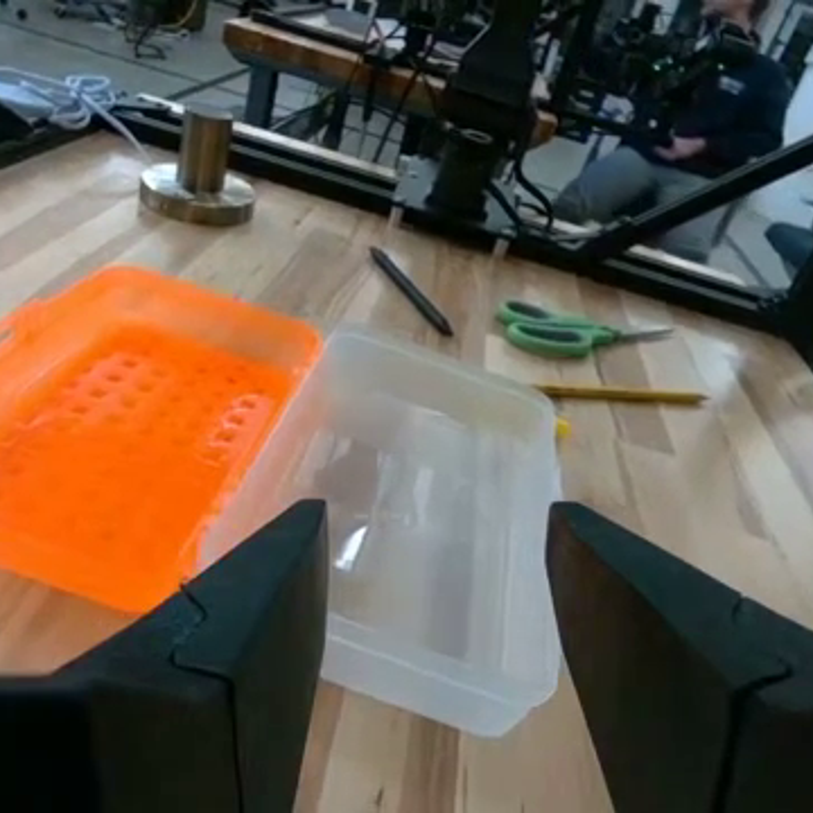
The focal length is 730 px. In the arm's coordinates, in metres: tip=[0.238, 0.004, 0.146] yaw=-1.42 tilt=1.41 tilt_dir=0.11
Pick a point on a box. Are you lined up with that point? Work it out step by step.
Box: at (432, 531)
Spot straight below the gripper: below the picture
Gap right in the picture ≈ 0.051 m
Gap up in the picture ≈ 0.193 m
Picture right, in the arm's axes = (cos(yaw), sin(yaw)) = (cos(-1.42), sin(-1.42)) = (0.150, -0.989)
Picture up, in the arm's axes = (-sin(yaw), cos(yaw)) = (0.989, 0.150)
Move = gap right × picture right + gap up × picture up = 0.051 × (0.150, -0.989) + 0.193 × (0.989, 0.150) = (0.199, -0.021) m
New position = tip + move = (0.238, 0.004) + (0.199, -0.021) = (0.437, -0.017) m
Length of the move = √(0.199² + (-0.021)²) = 0.200 m
Lined up (within 0.02 m)? 0.200 ≥ 0.02, so no
